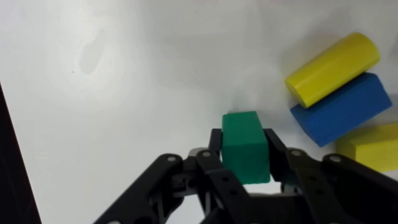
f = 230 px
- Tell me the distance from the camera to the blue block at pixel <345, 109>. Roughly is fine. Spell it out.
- one hundred seventy millimetres
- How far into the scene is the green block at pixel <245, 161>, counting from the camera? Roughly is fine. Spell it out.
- one hundred forty-six millimetres
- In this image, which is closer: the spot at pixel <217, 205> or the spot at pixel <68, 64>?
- the spot at pixel <217, 205>
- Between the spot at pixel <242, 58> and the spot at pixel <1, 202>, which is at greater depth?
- the spot at pixel <1, 202>
